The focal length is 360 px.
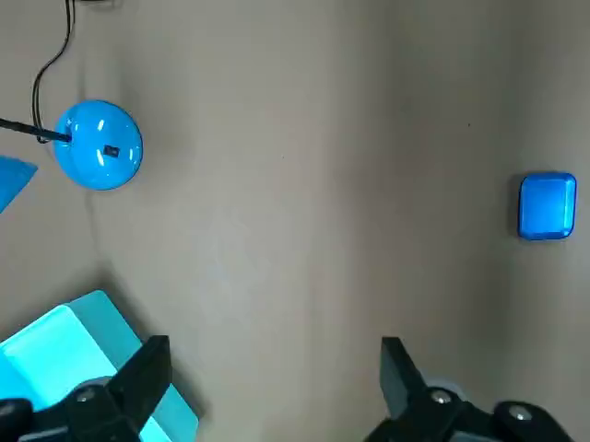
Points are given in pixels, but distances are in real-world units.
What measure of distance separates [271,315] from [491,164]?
446 mm

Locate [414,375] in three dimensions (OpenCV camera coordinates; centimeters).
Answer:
(3.6, 4.6, 11.0)

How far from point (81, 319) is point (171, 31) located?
46.2cm

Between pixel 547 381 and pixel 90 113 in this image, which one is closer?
pixel 90 113

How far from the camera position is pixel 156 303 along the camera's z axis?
0.621 metres

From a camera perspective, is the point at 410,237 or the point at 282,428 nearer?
the point at 410,237

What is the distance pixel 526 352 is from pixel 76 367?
806mm

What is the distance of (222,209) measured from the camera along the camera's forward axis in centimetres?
59.5

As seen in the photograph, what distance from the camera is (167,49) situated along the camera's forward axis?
1.832ft

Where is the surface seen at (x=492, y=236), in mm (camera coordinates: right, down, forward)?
(330, 17, 599)

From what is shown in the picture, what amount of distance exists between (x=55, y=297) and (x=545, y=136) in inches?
34.25

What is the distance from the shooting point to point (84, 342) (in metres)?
0.632

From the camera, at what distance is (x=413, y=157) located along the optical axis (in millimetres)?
579

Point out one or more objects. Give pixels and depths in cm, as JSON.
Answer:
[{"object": "tray", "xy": [548, 207], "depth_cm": 55.9}]

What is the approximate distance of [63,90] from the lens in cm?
56.9

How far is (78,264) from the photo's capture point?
61.2 cm

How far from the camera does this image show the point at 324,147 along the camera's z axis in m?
0.578

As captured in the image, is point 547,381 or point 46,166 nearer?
point 46,166
